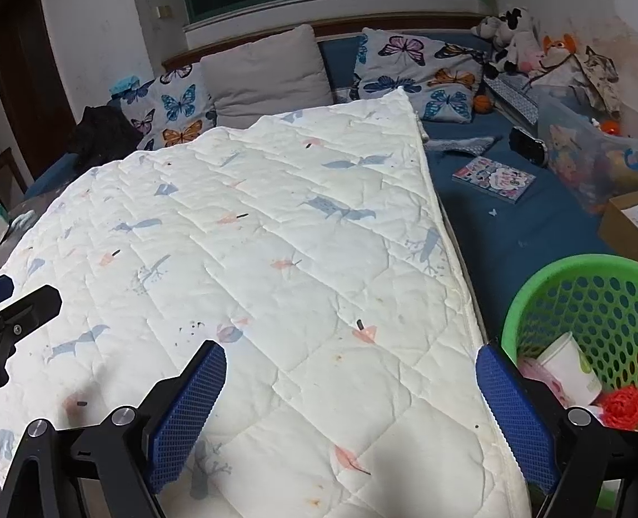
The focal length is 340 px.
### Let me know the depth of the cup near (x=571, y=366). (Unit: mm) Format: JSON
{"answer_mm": 290}

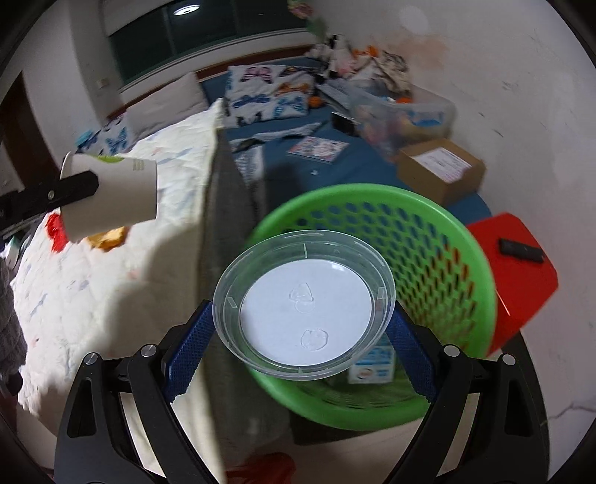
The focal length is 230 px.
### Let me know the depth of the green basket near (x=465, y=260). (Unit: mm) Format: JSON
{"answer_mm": 208}

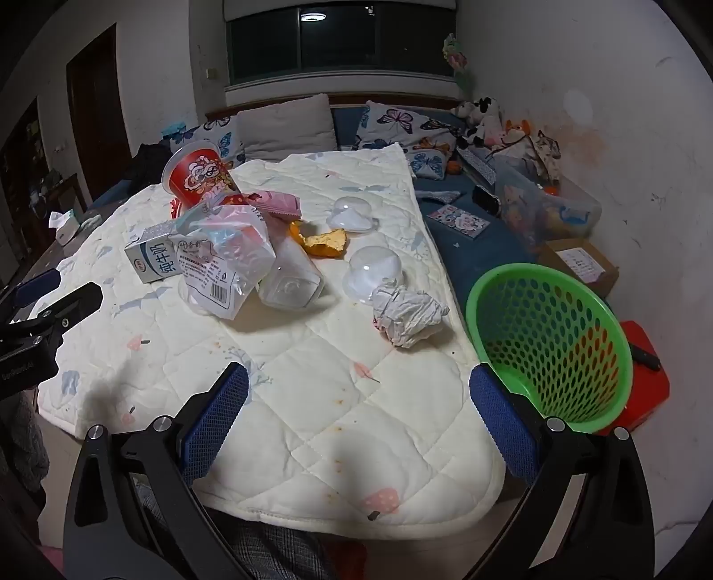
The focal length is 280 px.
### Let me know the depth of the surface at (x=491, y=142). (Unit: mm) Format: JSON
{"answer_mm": 1217}

